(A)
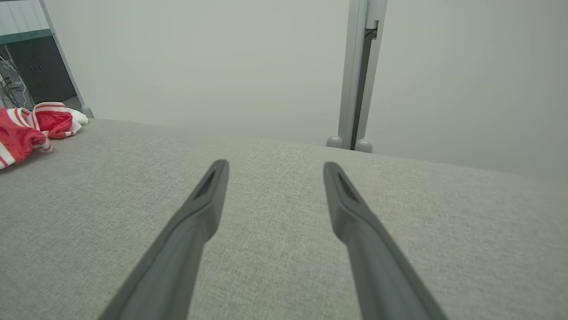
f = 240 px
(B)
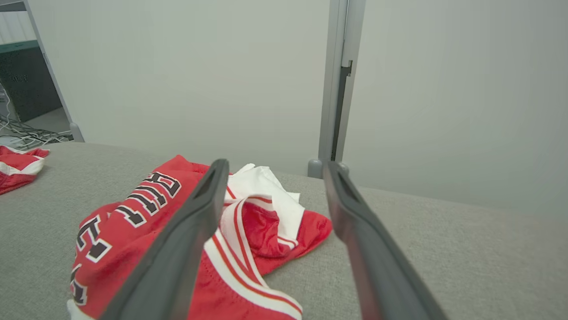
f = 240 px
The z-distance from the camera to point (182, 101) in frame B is 69.7 cm.
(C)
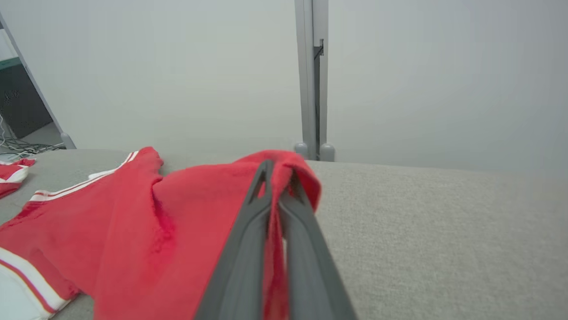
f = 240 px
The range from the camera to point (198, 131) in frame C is 72.6 cm.
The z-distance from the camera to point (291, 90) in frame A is 58.3 cm.
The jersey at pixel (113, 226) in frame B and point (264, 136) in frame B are 52.7 cm apart.
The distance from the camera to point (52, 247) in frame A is 17.7 cm.
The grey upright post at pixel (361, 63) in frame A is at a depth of 51.3 cm.
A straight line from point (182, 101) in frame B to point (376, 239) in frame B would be 73.3 cm long.
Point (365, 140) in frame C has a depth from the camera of 60.5 cm.
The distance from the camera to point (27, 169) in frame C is 38.7 cm.
